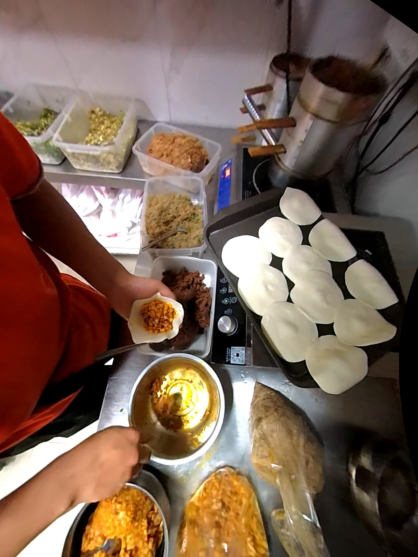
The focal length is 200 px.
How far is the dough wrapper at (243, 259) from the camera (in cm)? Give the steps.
Edge pixels: (222, 264), (263, 246)
True size parallel to the image plane ≈ 10.2 cm
Apparent size = √((263 − 222)² + (264 − 246)²) = 45 px
Distance = focal length × true size ÷ apparent size = 200 × 10.2 ÷ 45 = 45.3 cm
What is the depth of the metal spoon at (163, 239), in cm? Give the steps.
Edge pixels: (141, 248), (186, 230)
True size parallel to the image plane ≈ 15.1 cm
Apparent size = √((186 − 141)² + (248 − 230)²) = 48 px
Distance = focal length × true size ÷ apparent size = 200 × 15.1 ÷ 48 = 62.9 cm
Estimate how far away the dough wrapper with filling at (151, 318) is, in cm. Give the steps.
Edge pixels: (128, 319), (183, 319)
True size parallel to the image plane ≈ 10.6 cm
Apparent size = 183 − 128 = 55 px
Distance = focal length × true size ÷ apparent size = 200 × 10.6 ÷ 55 = 38.5 cm
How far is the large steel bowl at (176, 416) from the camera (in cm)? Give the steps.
Edge pixels: (176, 353), (176, 466)
True size parallel to the image plane ≈ 27.4 cm
Apparent size = 466 − 353 = 113 px
Distance = focal length × true size ÷ apparent size = 200 × 27.4 ÷ 113 = 48.5 cm
